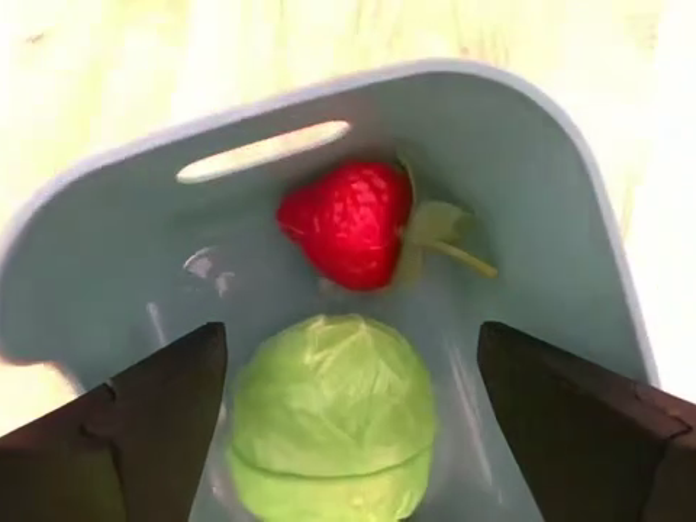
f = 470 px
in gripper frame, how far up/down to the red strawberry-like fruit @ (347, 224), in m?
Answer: up by 0.027m
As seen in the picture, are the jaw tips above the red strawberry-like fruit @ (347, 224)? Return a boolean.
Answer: false
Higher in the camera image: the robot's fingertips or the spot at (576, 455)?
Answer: the robot's fingertips
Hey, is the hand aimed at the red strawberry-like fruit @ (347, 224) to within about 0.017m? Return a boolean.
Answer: false
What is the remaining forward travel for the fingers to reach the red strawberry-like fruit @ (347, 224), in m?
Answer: 0.009m
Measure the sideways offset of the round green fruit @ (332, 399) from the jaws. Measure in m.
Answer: left by 0.006m
